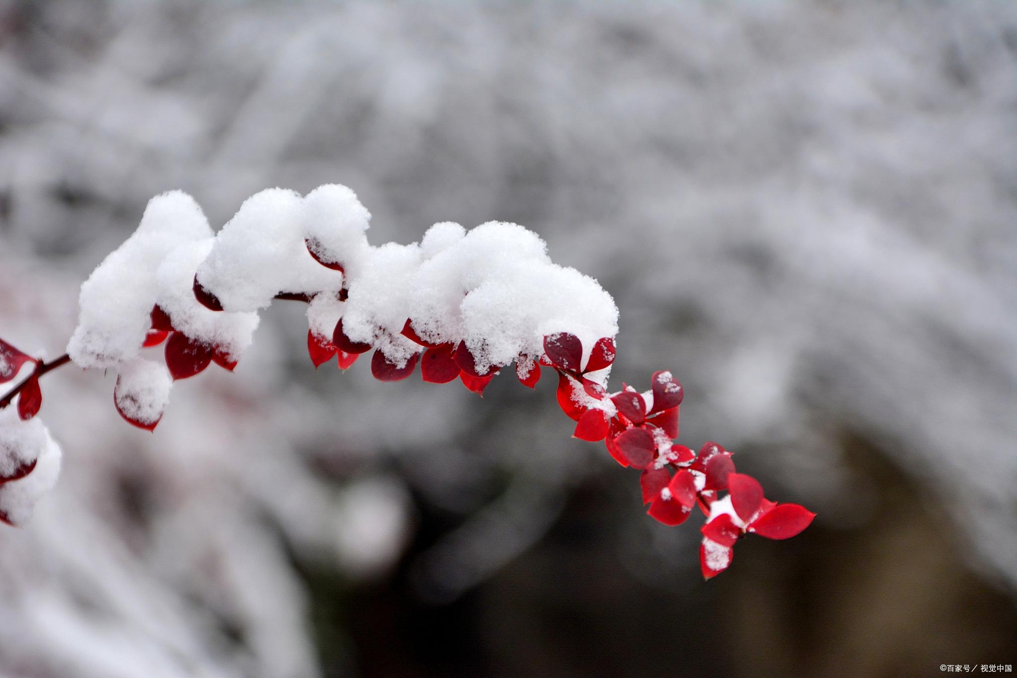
| longest side of the red leaf at 782,522 | 16 mm |
| breadth of the red leaf at 782,522 | 8 mm |
| the clump of snow at 132,282 length | 54 mm |
| range to the red leaf at 782,522 | 163 mm |
